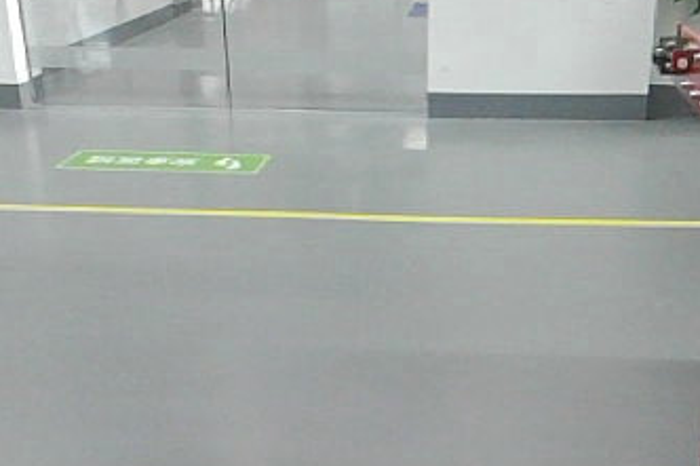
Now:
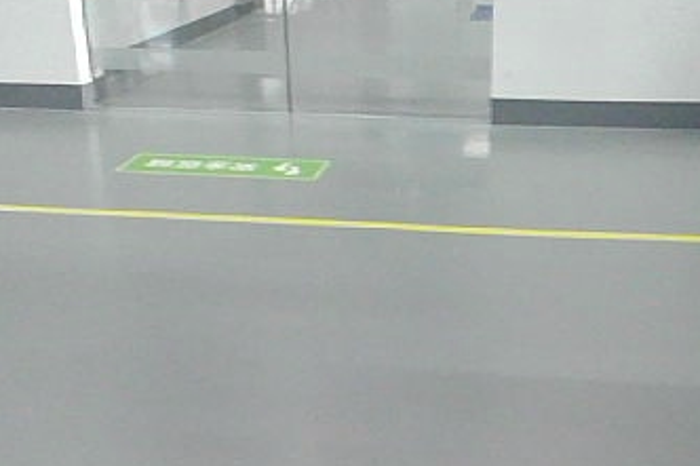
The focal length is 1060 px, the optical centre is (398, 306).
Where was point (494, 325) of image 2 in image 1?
[431, 307]
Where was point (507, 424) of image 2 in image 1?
[443, 397]
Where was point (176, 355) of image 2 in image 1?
[122, 341]
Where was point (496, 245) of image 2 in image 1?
[433, 232]
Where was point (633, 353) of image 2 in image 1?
[563, 329]
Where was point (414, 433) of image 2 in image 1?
[355, 407]
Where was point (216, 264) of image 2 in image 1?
[159, 255]
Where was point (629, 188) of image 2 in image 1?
[561, 177]
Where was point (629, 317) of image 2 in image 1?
[560, 296]
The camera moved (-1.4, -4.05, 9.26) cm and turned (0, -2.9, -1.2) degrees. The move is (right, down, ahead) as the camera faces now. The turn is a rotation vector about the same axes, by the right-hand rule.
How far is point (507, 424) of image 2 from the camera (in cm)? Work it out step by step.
Match in image 1: (443, 397)
Lens distortion: small
Corrected for the turn = (443, 397) rotated by (0, 2.9, 1.2) degrees = (495, 399)
Shift in y = 399 - 424 = -25 px
Pixels from centre = 399 - 306 = 93 px
Depth = (focal length * move down - pixels from centre * move ahead) / shift = (1060 * (-4.05) - 93 * 9.26) / (-25) = (-4293 - 861.18) / (-25) = -5154.18 / (-25) = 206.2 cm
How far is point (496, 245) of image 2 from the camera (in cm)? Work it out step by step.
Match in image 1: (433, 232)
Lens distortion: small
Corrected for the turn = (433, 232) rotated by (0, 2.9, 1.2) degrees = (488, 233)
Shift in y = 233 - 245 = -12 px
Pixels from centre = 233 - 306 = -73 px
Depth = (focal length * move down - pixels from centre * move ahead) / shift = (1060 * (-4.05) - (-73) * 9.26) / (-12) = (-4293 - (-675.98)) / (-12) = -3617.02 / (-12) = 301.4 cm
